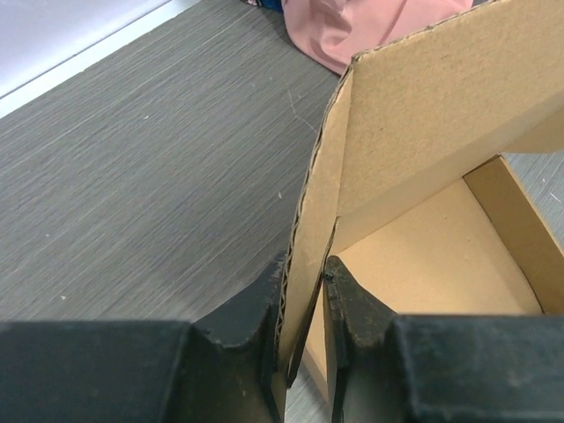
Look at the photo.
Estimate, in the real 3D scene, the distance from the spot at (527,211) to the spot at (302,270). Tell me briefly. I'd say 34.6cm.
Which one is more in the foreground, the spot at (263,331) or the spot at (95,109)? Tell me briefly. Looks like the spot at (263,331).
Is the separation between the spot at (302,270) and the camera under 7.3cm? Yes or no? No
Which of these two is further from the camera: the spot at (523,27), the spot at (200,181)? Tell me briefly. The spot at (200,181), I'd say.
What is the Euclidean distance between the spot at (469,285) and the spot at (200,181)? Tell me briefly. Estimated: 29.1cm.
